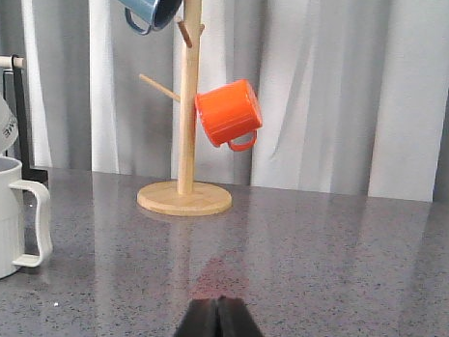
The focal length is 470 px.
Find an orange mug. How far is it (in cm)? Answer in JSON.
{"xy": [230, 111], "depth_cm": 59.1}
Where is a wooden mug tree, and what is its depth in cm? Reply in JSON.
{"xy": [184, 196], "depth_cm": 65.8}
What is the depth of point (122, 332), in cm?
35.8
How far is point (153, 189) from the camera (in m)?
0.68
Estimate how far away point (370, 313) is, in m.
0.40
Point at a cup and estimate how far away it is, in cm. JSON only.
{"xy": [156, 14], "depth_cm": 58.7}
